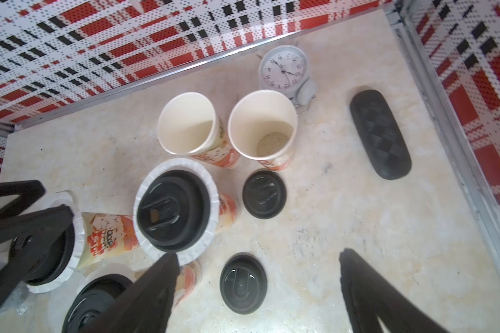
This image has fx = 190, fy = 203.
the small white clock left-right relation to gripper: Right
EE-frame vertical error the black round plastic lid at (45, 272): 14.8 cm down
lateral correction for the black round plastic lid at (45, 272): Left
